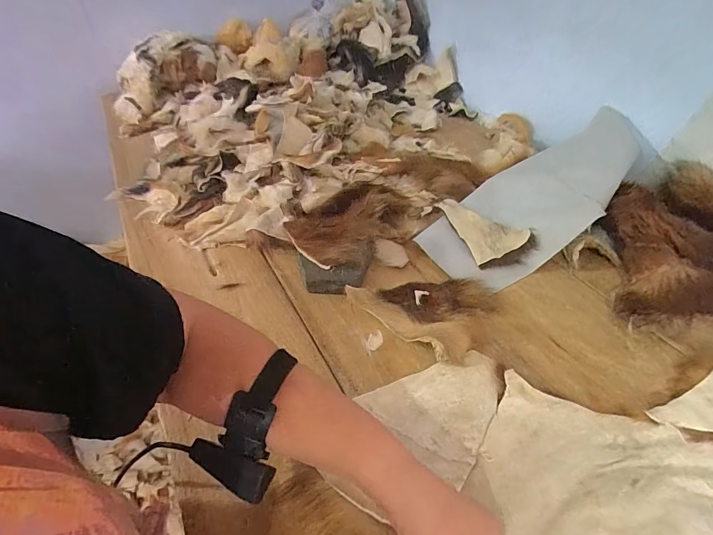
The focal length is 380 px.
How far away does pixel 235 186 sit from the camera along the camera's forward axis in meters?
0.79

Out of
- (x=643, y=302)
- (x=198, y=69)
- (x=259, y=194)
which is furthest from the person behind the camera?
(x=198, y=69)

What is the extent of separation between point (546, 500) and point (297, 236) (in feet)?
1.64

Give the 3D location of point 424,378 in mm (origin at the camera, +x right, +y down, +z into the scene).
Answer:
(86, 142, 488)

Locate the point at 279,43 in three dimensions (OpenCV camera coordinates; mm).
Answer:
(-244, -710, 1213)

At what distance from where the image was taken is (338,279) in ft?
1.97

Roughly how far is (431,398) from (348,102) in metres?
0.85

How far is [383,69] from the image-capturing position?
1.30m

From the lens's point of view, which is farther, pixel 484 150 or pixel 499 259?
pixel 484 150

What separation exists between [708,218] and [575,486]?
584 mm

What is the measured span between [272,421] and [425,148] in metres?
0.79

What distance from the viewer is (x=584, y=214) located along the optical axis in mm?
624

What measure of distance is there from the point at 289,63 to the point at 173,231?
84.8 centimetres

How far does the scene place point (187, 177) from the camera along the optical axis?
81.9 cm

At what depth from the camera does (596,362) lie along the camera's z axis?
51.4cm

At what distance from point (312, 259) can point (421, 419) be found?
0.30 meters

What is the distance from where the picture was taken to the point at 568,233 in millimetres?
627

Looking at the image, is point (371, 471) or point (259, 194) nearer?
point (371, 471)

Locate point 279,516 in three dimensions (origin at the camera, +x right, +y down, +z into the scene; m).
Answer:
(-0.077, 0.251, 0.384)

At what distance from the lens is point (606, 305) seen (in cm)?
58.4

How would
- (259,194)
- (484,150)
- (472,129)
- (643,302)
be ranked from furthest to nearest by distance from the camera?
(472,129) → (484,150) → (259,194) → (643,302)

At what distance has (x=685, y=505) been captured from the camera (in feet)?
1.24

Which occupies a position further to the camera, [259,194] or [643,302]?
[259,194]
